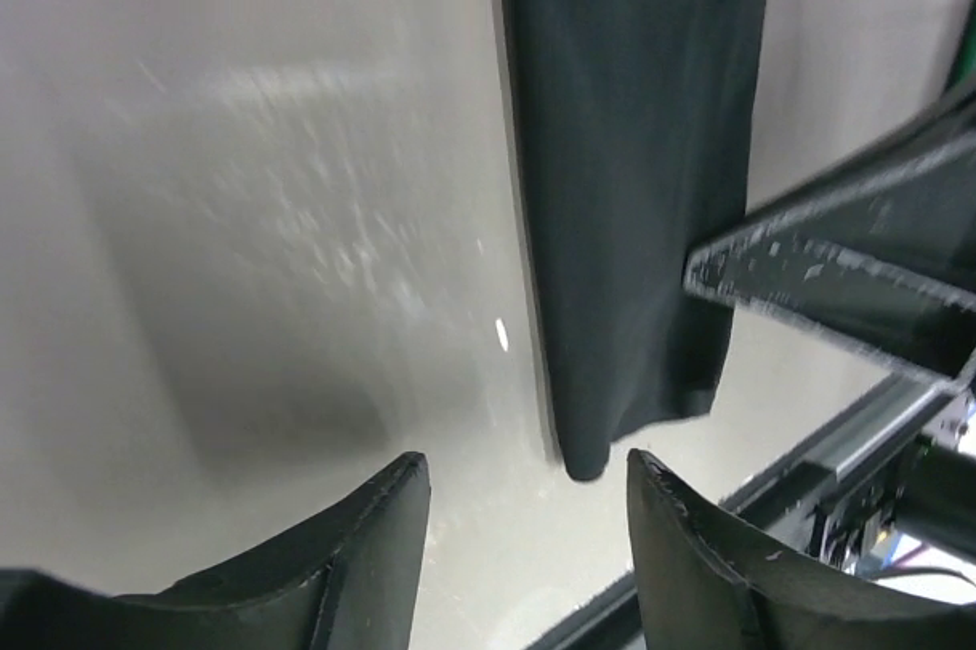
The dark fabric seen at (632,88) — how far ahead of the fingertips along the approach axis? Roughly is fine.
~8 centimeters
Would the gripper have to move left or right to meet the dark fabric?
right
